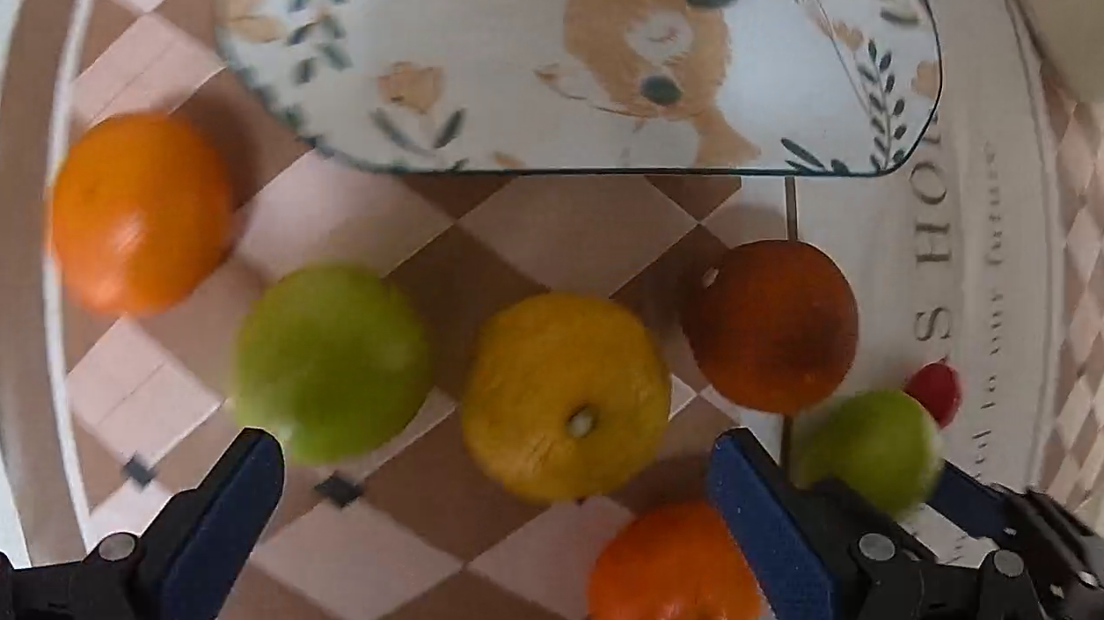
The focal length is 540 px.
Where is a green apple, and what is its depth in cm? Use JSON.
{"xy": [335, 348], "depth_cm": 12.3}
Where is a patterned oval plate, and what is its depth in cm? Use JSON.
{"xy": [413, 39], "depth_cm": 15.9}
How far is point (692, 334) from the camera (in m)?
0.153
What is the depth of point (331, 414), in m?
0.123
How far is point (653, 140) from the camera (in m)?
0.153
